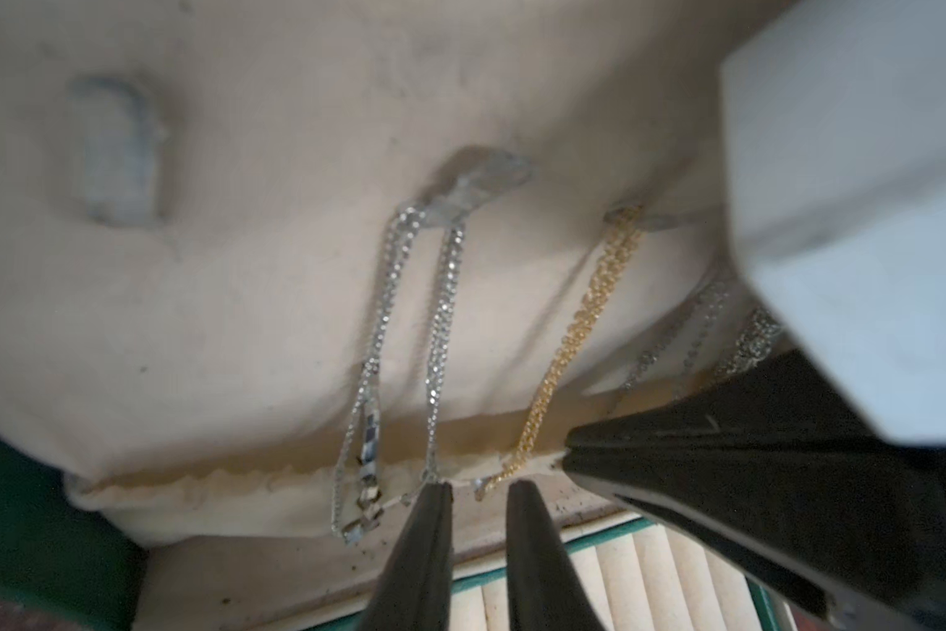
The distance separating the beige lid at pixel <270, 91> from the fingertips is 0.087 m.
